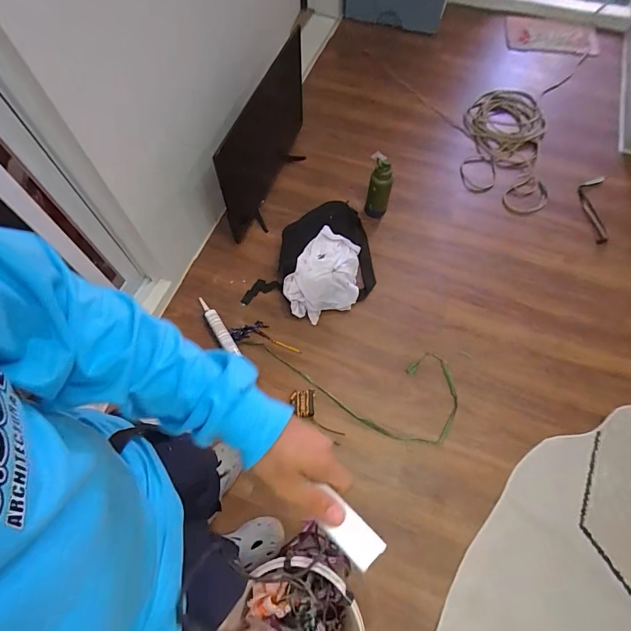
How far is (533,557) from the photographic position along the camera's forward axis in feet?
3.92

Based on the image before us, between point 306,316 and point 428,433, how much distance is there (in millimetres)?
600

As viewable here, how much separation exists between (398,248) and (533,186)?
0.78 metres

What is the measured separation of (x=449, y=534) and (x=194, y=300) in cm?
117.6

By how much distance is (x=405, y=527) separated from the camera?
46.59 inches

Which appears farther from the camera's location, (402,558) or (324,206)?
(324,206)

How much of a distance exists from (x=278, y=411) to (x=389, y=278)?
1.26 m

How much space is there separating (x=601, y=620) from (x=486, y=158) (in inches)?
73.37

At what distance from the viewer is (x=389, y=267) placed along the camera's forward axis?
160.3 cm

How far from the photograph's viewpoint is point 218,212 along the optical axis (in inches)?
62.74

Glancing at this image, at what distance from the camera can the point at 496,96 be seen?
2.20m

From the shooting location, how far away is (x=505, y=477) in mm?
1210

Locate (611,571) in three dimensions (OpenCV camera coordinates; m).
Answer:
(0.861, 0.745, 1.119)

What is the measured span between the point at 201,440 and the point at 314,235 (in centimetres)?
113.1

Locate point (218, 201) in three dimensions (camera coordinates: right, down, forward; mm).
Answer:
(-393, -462, 1553)

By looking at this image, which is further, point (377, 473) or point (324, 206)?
point (324, 206)

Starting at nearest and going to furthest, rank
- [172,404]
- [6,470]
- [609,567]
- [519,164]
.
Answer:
1. [6,470]
2. [172,404]
3. [609,567]
4. [519,164]

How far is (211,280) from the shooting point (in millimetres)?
1549

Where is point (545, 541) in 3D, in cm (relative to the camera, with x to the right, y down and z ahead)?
(71.6, 70.5, 119.8)

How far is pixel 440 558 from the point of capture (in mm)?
1128

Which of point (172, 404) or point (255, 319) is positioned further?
point (255, 319)

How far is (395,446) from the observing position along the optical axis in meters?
1.27

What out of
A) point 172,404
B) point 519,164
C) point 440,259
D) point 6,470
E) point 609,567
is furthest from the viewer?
point 519,164
